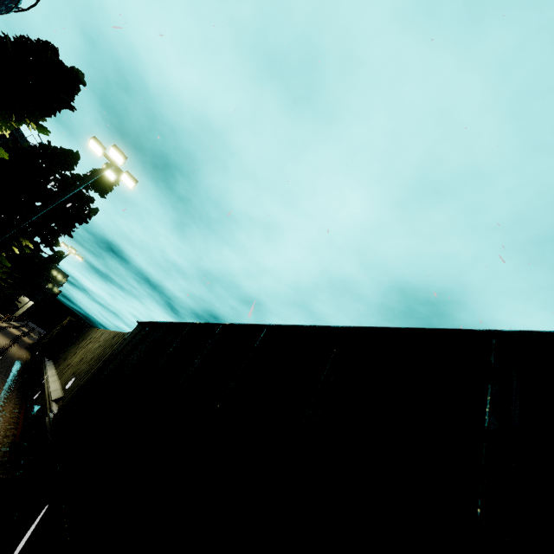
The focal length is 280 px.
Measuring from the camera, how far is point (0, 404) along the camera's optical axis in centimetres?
1080

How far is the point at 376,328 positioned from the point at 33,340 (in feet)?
207

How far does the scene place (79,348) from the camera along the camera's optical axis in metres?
13.1

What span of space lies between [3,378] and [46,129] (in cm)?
1297

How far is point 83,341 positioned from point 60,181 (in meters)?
21.5

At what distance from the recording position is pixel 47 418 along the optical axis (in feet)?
22.4

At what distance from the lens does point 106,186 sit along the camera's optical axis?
28922 millimetres

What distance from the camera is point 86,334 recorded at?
49.6 ft

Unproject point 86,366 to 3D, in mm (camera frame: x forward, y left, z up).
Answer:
(9531, 6538, -3083)

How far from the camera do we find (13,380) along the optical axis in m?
15.2

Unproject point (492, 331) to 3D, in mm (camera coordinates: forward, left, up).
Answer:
(1758, -1371, -349)

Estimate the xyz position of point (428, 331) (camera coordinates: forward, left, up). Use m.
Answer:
(2.04, -1.12, -0.40)

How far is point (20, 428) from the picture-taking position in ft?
30.7

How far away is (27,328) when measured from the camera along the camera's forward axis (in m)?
69.9

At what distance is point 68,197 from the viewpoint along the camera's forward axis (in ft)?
89.8
